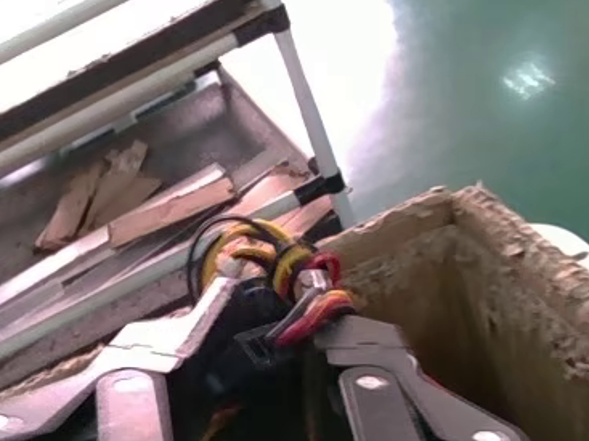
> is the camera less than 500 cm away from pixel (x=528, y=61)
yes
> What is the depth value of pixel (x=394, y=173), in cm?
It's about 190.9 cm away.
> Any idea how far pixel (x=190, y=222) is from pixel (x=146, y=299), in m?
Approximately 0.184 m.
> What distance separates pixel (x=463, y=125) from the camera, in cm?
Roughly 199.4 cm.
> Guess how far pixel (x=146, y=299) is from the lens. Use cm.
Looks like 113.2 cm.
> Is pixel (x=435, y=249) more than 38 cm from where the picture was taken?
no
